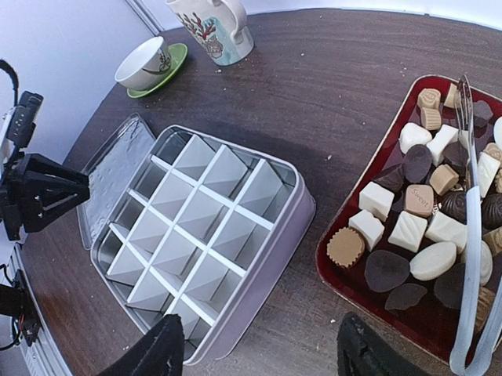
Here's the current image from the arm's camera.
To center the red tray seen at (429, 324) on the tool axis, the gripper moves 13.0cm right and 7.0cm down.
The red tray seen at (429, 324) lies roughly 15.2cm from the fingertips.
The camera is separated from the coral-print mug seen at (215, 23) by 32.3cm.
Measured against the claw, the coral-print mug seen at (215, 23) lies left.
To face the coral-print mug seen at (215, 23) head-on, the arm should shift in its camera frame up.
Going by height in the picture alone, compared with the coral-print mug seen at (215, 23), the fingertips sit lower.
